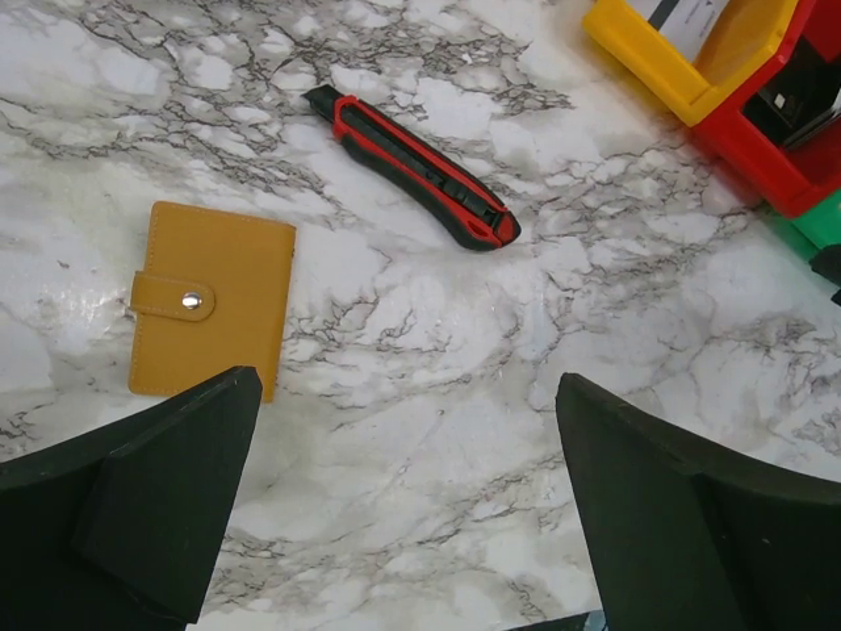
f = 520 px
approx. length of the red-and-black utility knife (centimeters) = 15.6
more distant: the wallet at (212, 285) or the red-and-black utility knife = red-and-black utility knife
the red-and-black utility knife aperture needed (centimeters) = 3.2
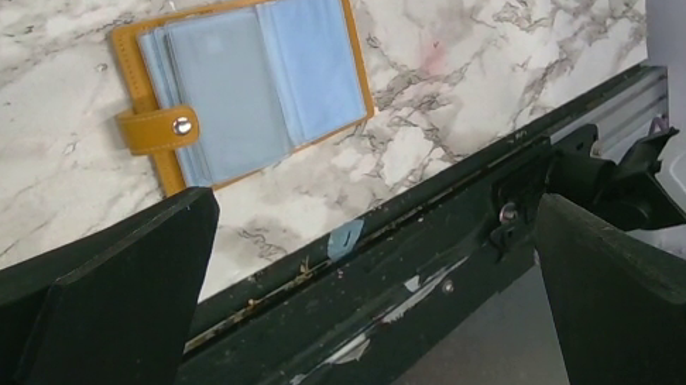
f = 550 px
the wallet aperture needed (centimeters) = 10.0
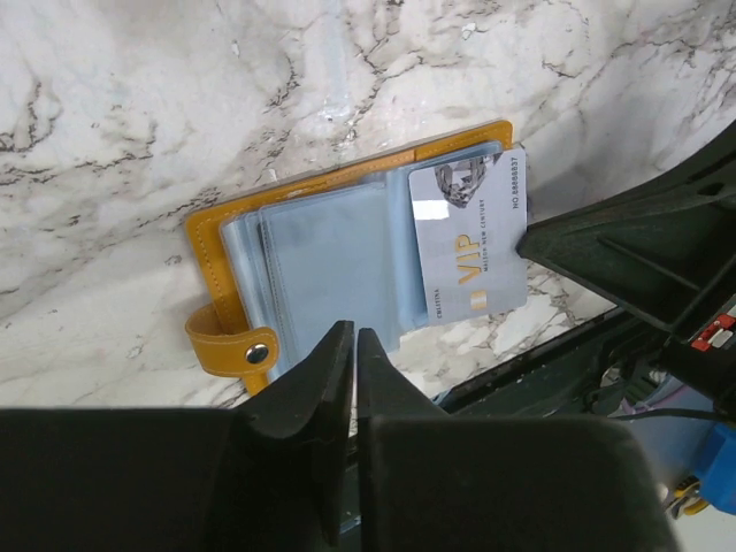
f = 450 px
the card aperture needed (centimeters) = 5.4
